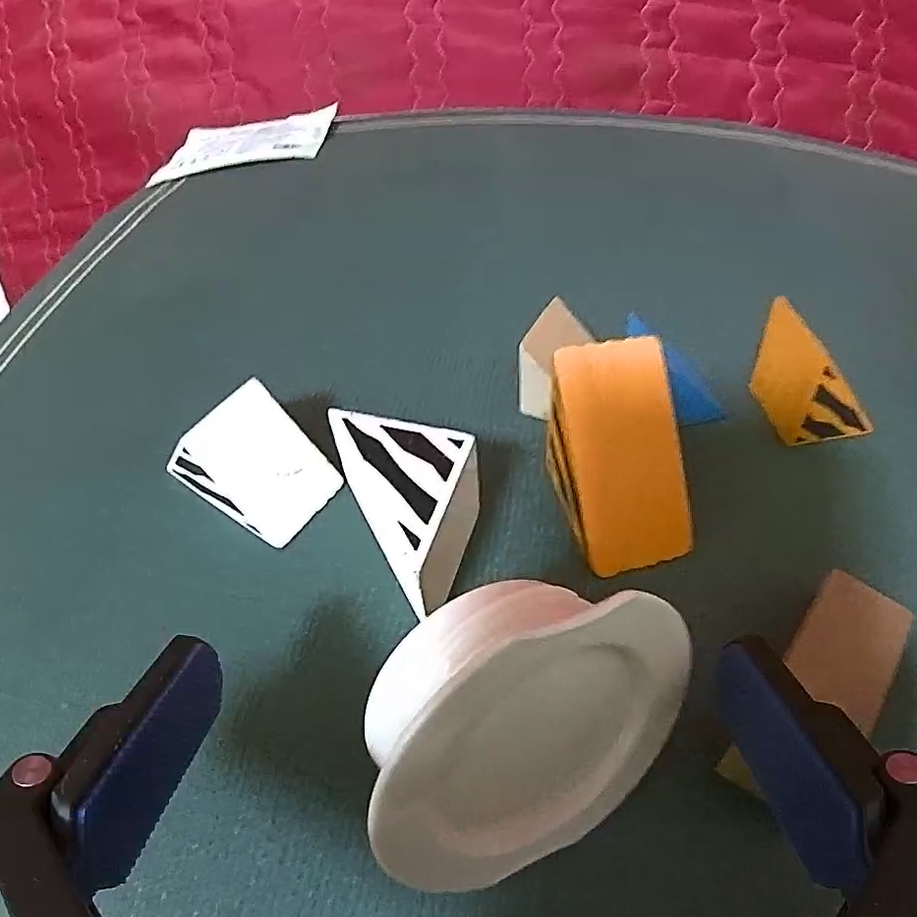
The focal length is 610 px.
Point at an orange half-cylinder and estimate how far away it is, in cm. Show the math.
Location: (626, 457)
Endpoints: (594, 344), (633, 568)
Size in pixels = sqrt((633 - 594)^2 + (568 - 344)^2) = 227 px
Actual size ≈ 5.9 cm
Depth = focal length * actual size / size in pixels = 610 * 5.9 / 227 = 15.9 cm
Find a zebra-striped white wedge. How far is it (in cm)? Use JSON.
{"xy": [415, 502], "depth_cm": 13.4}
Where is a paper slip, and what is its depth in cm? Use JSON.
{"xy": [246, 147], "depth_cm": 40.6}
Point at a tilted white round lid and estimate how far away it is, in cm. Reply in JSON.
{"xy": [532, 739], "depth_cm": 8.9}
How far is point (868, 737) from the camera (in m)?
0.11
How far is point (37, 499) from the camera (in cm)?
18.0
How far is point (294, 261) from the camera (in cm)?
27.8
